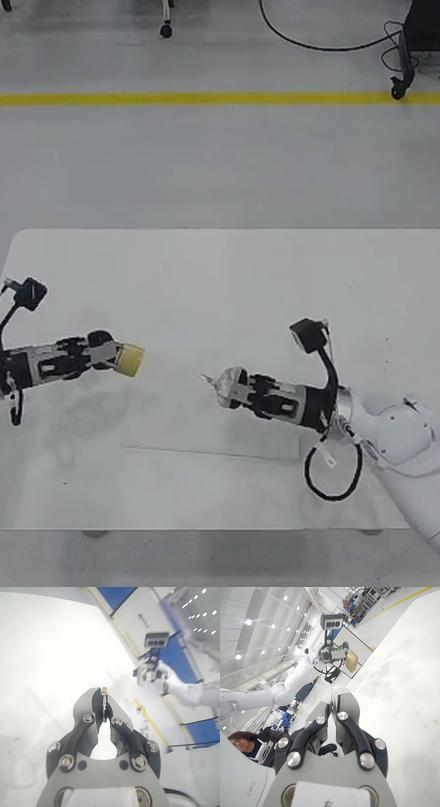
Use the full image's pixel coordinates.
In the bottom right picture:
From where the picture was taken, the padlock @ [351, 660] is about 22.4 cm away.
Taking depth into account, pixel [277, 637] and pixel [313, 791] are 628.7 cm apart.
Comparing pixel [282, 592] and pixel [287, 690], the more distant object is pixel [282, 592].
Judging by eye, pixel [313, 791] is 4.7 cm from the camera.
As for pixel [406, 744] and pixel [277, 637], the farther away is pixel [277, 637].
Depth comparison of pixel [432, 631] and pixel [230, 763]: the farther is pixel [230, 763].
